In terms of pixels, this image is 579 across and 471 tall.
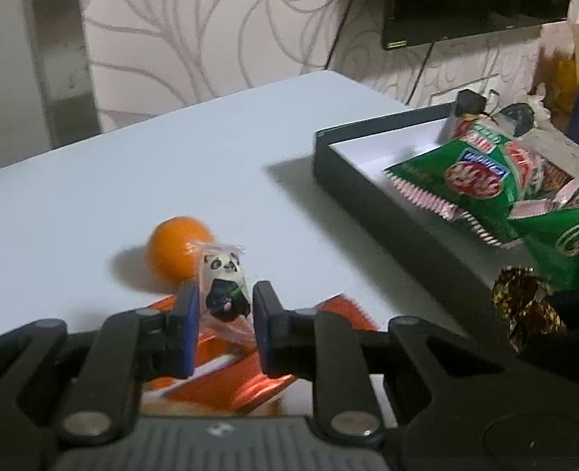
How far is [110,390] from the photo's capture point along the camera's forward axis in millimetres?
71

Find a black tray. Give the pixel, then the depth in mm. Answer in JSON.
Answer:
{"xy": [370, 184], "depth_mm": 308}

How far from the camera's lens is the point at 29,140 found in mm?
433

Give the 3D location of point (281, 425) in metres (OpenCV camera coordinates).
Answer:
(0.000, 0.029, 0.066)

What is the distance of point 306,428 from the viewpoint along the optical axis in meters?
0.07

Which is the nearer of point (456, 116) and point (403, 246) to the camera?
point (403, 246)

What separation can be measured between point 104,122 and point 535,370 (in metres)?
0.57

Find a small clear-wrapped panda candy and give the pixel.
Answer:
(225,290)

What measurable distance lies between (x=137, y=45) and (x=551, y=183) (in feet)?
1.57

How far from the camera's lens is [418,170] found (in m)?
0.31

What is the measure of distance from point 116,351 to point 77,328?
187 millimetres

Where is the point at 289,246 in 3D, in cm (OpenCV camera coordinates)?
(0.0, 0.7, 31.5)

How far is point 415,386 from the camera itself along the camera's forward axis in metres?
0.08

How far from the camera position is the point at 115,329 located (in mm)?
93

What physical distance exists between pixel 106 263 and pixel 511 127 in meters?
1.25

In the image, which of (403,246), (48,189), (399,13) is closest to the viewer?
(403,246)

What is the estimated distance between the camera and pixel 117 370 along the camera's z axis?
7.7cm

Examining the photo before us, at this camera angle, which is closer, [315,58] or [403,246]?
[403,246]

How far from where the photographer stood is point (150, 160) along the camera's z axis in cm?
38.5

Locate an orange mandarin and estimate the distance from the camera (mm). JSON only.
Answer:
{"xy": [175, 254], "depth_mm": 253}
